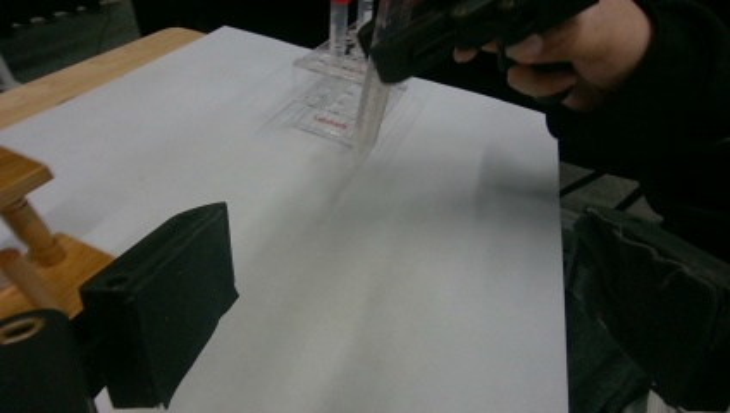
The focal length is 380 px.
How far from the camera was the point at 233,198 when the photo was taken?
312mm

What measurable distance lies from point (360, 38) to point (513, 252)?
0.205 metres

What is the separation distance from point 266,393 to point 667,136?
0.308 metres

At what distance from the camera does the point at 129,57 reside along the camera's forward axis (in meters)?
0.506

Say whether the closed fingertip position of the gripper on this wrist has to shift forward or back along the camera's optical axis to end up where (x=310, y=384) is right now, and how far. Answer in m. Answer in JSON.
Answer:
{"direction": "forward", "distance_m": 0.100}

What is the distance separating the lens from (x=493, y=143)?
0.420m

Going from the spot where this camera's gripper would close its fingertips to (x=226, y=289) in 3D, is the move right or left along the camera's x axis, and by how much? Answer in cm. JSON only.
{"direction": "left", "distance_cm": 4.1}

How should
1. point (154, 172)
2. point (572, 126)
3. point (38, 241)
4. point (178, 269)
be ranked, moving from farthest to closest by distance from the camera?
1. point (154, 172)
2. point (572, 126)
3. point (38, 241)
4. point (178, 269)

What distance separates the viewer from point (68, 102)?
0.380m

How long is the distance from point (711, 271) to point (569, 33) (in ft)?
0.568

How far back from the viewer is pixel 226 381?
209 mm

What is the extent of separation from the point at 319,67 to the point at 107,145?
207 millimetres

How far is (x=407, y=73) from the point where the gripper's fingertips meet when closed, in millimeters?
114

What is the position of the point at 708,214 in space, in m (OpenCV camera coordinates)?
(0.289, 0.006, 0.312)

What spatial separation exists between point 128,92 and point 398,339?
1.281 feet

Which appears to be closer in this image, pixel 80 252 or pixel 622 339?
pixel 622 339

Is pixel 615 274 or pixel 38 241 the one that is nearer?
pixel 615 274

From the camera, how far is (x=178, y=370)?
0.069 metres

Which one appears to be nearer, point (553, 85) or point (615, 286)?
point (615, 286)

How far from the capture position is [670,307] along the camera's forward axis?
0.216 ft

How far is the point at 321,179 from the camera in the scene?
342mm

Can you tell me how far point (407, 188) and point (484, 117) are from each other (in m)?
0.182

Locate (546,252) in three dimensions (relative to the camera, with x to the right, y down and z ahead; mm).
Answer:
(150, 37, 308)

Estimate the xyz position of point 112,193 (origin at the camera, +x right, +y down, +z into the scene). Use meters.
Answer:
(-0.203, -0.011, 0.299)

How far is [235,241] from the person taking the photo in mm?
280

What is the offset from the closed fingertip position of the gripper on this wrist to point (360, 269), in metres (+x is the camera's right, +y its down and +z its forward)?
(-0.013, 0.038, 0.162)

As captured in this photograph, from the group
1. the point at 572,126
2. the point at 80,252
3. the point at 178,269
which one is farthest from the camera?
the point at 572,126
